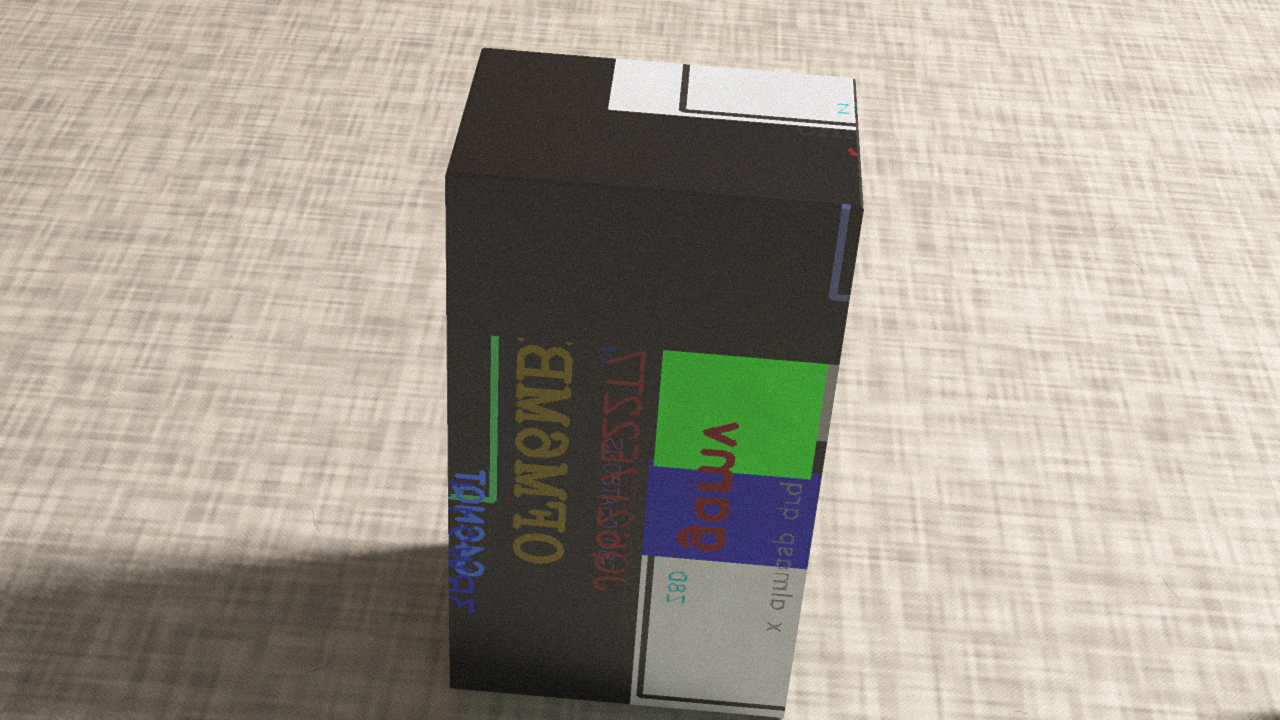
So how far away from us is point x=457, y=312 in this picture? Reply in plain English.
It's 16 inches away.
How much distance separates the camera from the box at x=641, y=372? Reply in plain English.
Looks like 17 inches.
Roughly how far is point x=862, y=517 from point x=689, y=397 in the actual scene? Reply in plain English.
My estimate is 6 inches.
